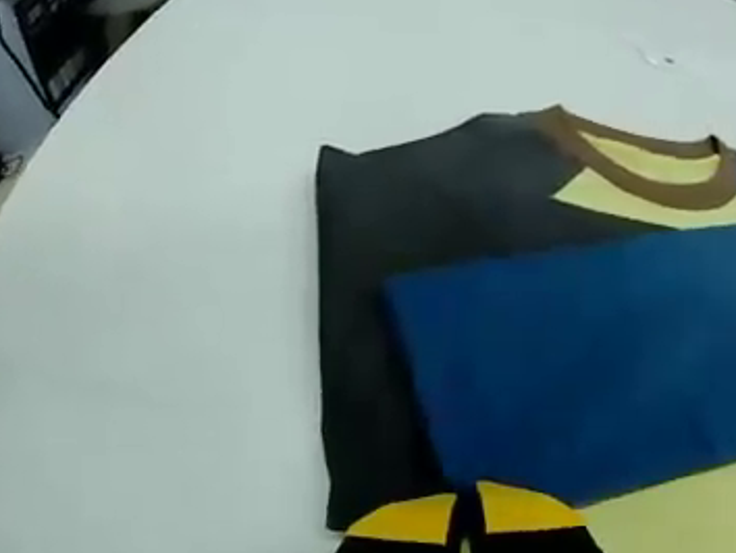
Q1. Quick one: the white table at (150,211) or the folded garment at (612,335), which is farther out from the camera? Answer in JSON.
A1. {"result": "white table"}

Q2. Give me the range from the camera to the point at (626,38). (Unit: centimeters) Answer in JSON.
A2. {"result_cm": 31}

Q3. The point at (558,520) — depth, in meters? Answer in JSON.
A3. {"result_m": 0.08}

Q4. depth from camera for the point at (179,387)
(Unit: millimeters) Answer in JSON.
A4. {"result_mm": 142}

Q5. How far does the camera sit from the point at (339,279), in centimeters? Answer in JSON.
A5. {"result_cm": 16}

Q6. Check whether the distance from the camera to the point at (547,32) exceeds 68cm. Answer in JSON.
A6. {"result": false}

